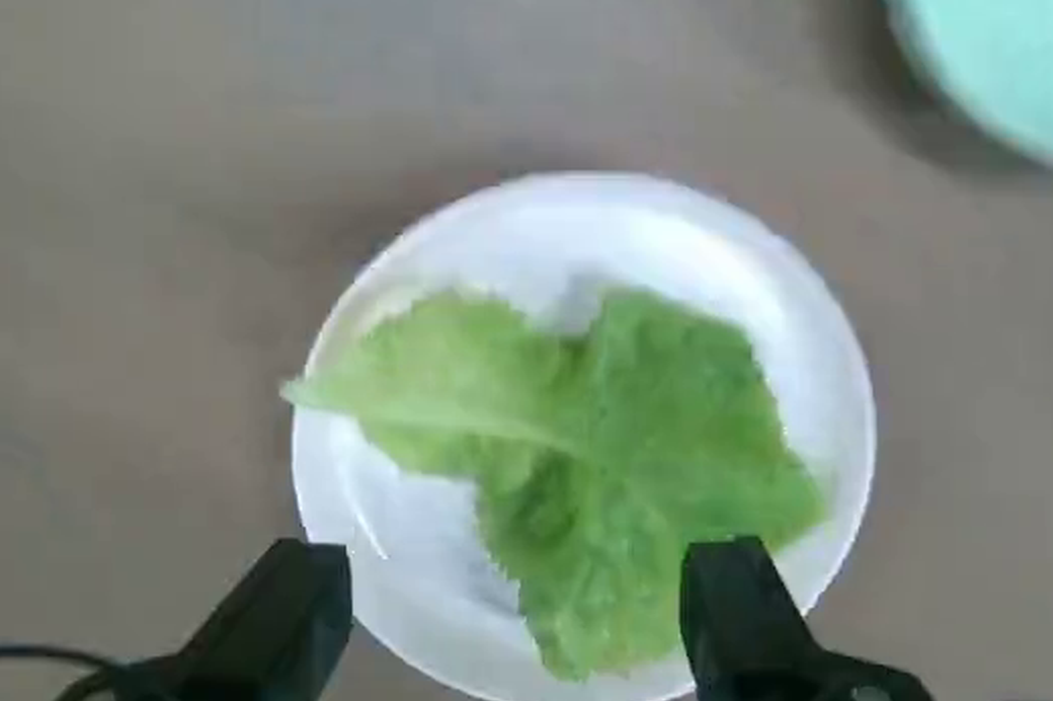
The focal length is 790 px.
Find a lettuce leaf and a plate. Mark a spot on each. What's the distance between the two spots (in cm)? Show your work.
Lettuce leaf: at (626, 442), depth ≈ 25.2 cm
Plate: at (545, 240), depth ≈ 24.6 cm
Offset across the image ≈ 6.9 cm
Depth offset = 25.2 - 24.6 = 0.6 cm
Total distance = √(offset across the image² + depth offset²) = √(6.9² + 0.6²) = 6.9 cm
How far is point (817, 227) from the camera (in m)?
0.25
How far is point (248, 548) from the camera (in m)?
0.27
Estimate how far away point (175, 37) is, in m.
0.23
